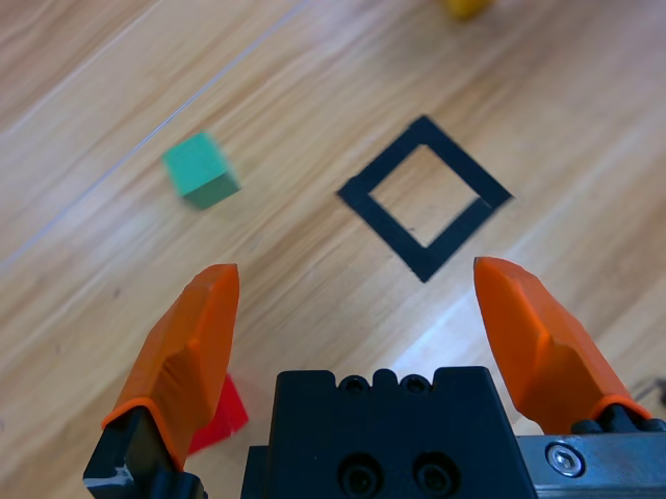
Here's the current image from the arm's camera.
Question: Give the 3D distance separating the point at (539, 88) and the point at (608, 63). Use cm. Leave out the unit.
Answer: 6.1

Question: camera to the point at (267, 117) distance pls
Use cm. Leave out the unit.
Answer: 35.5

Question: I need to know which is nearer the camera, the point at (297, 483) or the point at (608, 63).
Answer: point at (297, 483)

